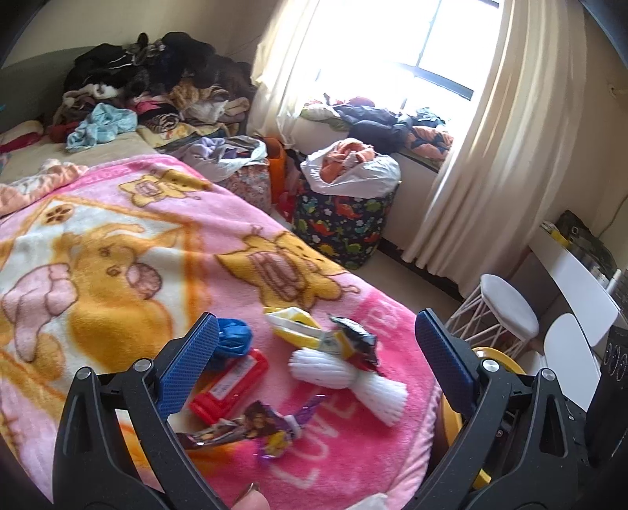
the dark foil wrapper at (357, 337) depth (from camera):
238 millimeters
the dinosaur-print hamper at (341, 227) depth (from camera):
1194 millimeters
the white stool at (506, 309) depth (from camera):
639 millimeters
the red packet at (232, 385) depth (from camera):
179 millimeters
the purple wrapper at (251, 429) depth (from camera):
150 millimeters
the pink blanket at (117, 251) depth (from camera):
271 millimeters
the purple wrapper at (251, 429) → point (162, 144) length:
1531 millimeters
